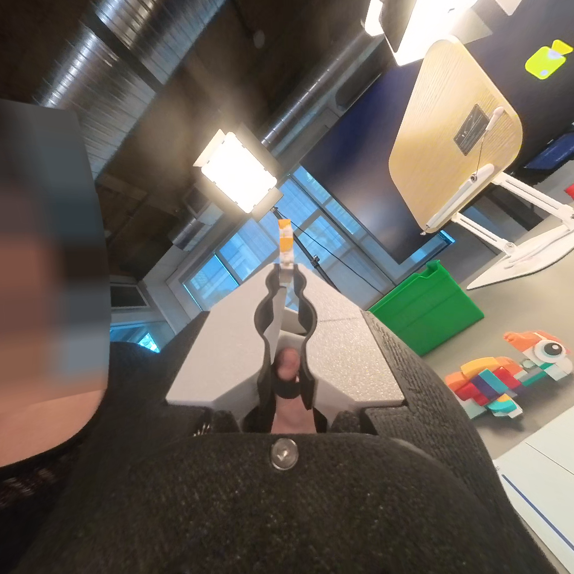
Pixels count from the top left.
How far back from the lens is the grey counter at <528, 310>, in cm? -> 28.0 cm, roughly.
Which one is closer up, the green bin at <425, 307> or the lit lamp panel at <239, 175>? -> The green bin is nearer.
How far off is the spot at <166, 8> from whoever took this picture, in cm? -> The spot at <166, 8> sits about 130.3 cm away.
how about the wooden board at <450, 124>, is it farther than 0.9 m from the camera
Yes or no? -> no
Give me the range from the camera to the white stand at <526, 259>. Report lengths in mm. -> 413 mm, roughly.
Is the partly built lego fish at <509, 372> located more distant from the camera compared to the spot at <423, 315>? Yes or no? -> no
